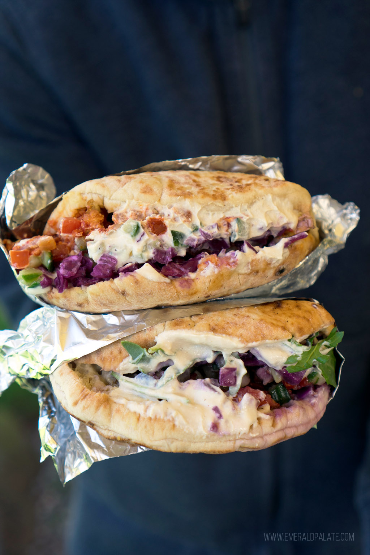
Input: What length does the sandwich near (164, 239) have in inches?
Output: 6.5
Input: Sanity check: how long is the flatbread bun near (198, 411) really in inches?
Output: 5.7
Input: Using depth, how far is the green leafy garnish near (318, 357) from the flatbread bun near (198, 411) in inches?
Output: 2.8
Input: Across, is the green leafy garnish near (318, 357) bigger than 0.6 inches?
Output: yep
